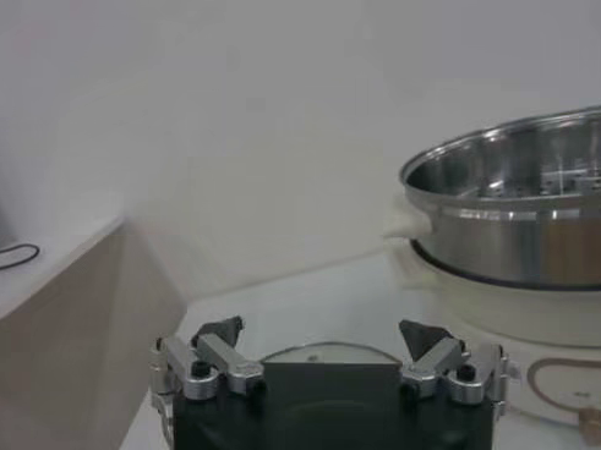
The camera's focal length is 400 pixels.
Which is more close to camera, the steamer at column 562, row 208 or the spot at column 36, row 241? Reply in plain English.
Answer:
Between the steamer at column 562, row 208 and the spot at column 36, row 241, the one that comes first in depth is the steamer at column 562, row 208.
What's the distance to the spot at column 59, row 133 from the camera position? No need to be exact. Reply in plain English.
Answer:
The camera sees the spot at column 59, row 133 at a depth of 72 centimetres.
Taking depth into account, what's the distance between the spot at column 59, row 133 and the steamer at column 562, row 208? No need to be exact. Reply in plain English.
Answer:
Measured point to point, the spot at column 59, row 133 and the steamer at column 562, row 208 are 77 centimetres apart.
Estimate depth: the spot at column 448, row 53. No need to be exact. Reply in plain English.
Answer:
The spot at column 448, row 53 is at a depth of 67 centimetres.
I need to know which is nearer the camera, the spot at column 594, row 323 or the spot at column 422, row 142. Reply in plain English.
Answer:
Measured from the camera, the closer of the spot at column 594, row 323 and the spot at column 422, row 142 is the spot at column 594, row 323.
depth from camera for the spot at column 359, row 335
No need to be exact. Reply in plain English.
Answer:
The estimated depth of the spot at column 359, row 335 from the camera is 56 centimetres.
